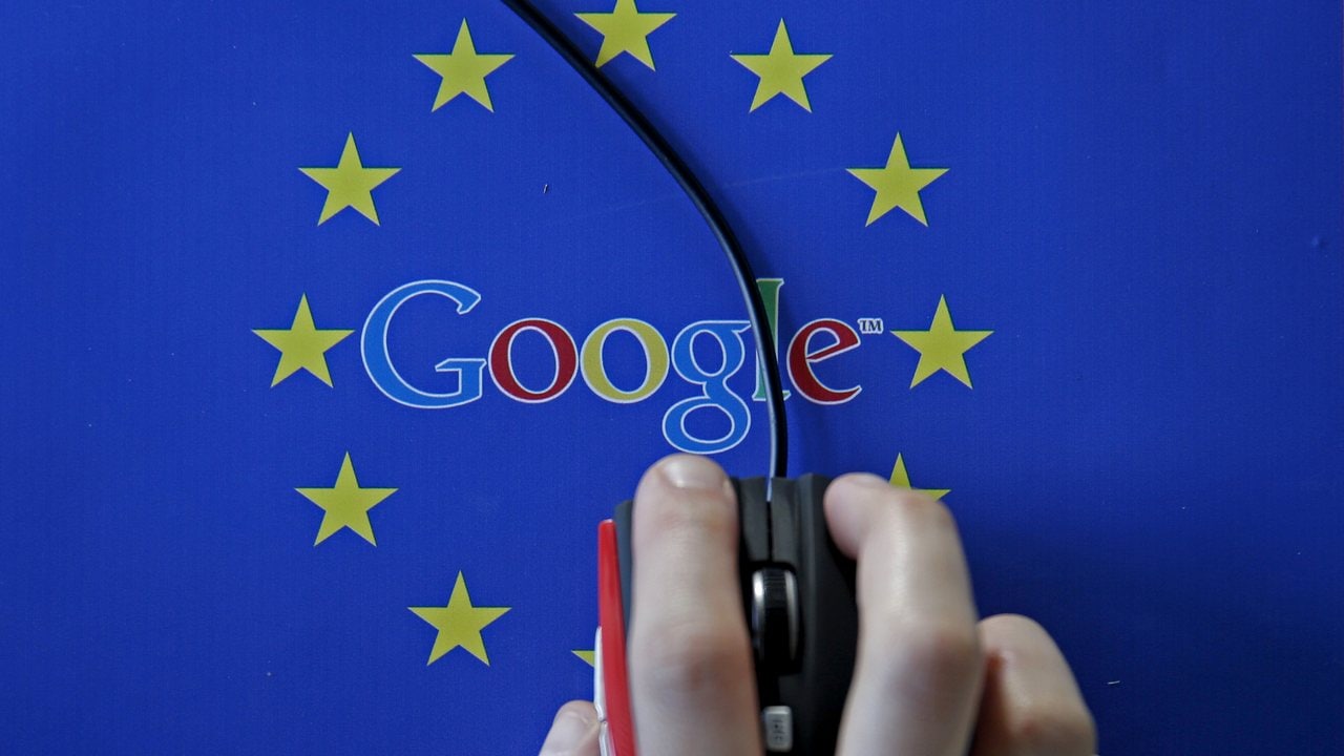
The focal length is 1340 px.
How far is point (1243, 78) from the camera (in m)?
0.386
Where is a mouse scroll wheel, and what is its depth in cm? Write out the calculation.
Position in the image: (774, 616)
Opposite edges: (773, 568), (777, 665)
Size in pixels = sqrt((777 - 773)^2 + (665 - 568)^2) = 97 px
True size ≈ 2.1 cm
Distance = focal length * true size / size in pixels = 1340 * 2.1 / 97 = 29.0 cm
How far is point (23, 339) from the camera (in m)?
0.381
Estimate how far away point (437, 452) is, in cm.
37.9
